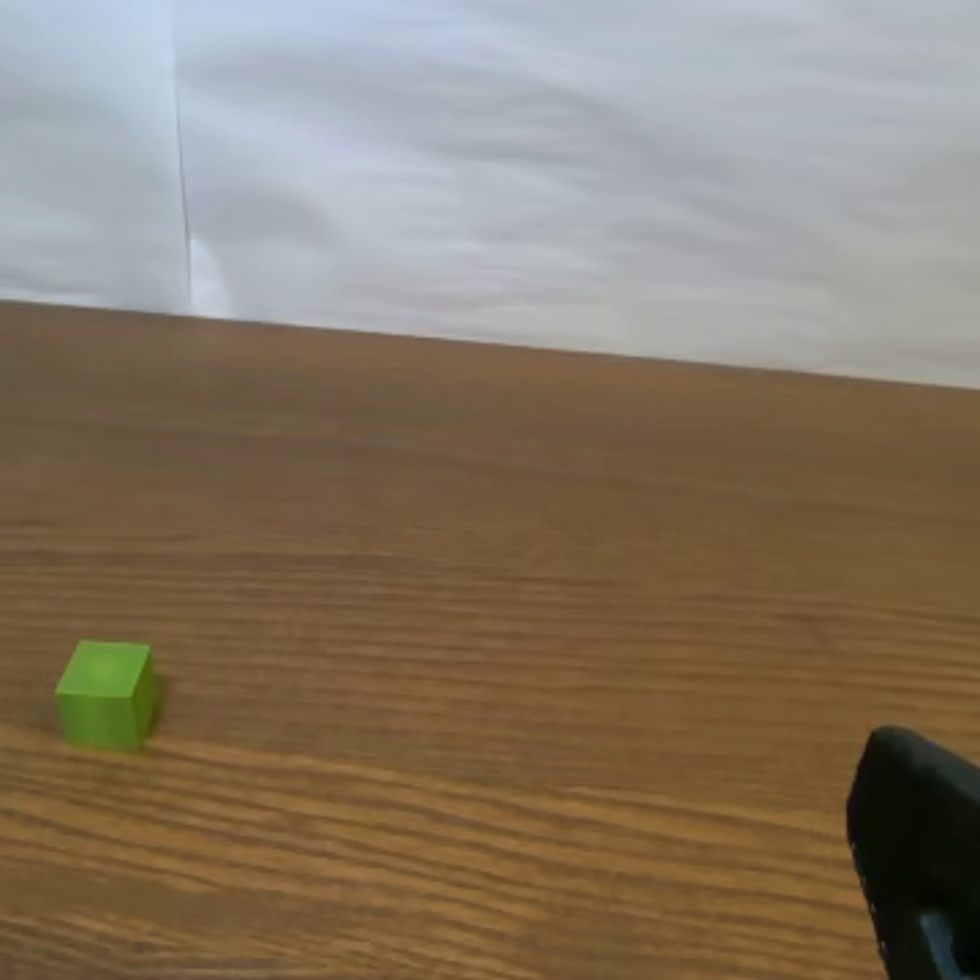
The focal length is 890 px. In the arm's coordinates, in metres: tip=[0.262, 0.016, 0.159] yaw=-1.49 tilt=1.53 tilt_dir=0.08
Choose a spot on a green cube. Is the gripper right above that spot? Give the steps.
Green cube: pixel (107, 692)
Spot straight below the gripper: below the image
Error right in the image ≈ -0.100 m
Error up in the image ≈ 0.159 m
Image right, in the arm's axes = (cos(yaw), sin(yaw)) = (cos(-1.49), sin(-1.49)) = (0.081, -0.997)
Image up, in the arm's axes = (-sin(yaw), cos(yaw)) = (0.997, 0.081)
Move = error right * image right + error up * image up = -0.100 * (0.081, -0.997) + 0.159 * (0.997, 0.081) = (0.150, 0.113) m
New position = tip + move = (0.262, 0.016) + (0.150, 0.113) = (0.412, 0.129) m
Distance to move = sqrt(0.150^2 + 0.113^2) = 0.188 m
Lined up (within 0.02 m)? 0.188 >= 0.02, so no
